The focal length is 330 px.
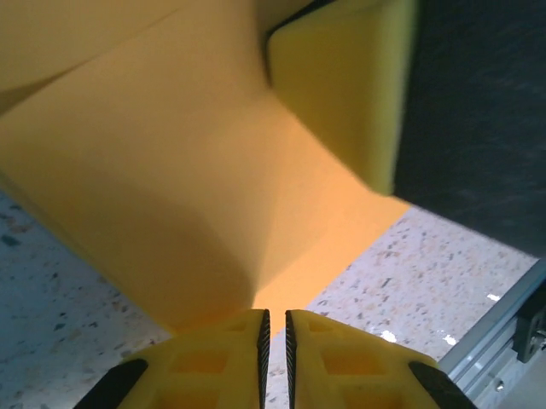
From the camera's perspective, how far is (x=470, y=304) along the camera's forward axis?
0.201 meters

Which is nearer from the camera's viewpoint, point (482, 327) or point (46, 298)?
point (46, 298)

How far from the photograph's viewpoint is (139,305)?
0.083 m

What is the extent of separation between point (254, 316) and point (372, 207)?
6.1 cm

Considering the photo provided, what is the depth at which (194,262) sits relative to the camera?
8.8cm

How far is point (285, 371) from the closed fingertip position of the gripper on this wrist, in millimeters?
43

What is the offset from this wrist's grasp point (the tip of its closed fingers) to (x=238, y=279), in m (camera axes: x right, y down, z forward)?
(-0.011, -0.012, 0.004)

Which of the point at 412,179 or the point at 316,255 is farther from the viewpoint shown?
the point at 316,255

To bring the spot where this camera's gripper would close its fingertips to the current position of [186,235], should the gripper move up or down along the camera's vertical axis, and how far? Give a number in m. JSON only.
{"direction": "up", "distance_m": 0.026}

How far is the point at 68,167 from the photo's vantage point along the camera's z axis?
0.213 feet

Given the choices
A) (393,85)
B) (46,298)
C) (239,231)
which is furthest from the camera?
(239,231)

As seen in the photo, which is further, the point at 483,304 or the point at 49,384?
the point at 483,304

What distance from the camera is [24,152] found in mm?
60

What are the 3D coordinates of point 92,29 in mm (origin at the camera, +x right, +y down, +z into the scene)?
(-33, -32, 60)

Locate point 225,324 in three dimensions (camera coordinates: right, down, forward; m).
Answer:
(-0.011, 0.028, 0.078)

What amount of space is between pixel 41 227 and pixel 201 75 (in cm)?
4.6

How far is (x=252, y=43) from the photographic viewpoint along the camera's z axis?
0.077m

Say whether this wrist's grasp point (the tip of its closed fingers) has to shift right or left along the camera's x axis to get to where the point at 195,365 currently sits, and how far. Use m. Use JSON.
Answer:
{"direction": "left", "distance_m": 0.018}

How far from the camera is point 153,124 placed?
0.071 meters

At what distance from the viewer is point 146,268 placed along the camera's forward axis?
8.1cm

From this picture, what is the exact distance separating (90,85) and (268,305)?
0.259 ft

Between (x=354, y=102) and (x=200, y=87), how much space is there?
1.39 inches

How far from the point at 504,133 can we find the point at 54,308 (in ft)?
0.304

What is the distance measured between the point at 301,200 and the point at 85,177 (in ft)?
0.189

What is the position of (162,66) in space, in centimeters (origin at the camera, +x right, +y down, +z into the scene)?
(-2.3, -2.9, 6.8)

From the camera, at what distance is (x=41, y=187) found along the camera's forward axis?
0.209ft

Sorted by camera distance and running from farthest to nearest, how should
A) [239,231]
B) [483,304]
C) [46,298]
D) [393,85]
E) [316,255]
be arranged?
[483,304] > [316,255] > [239,231] > [46,298] > [393,85]
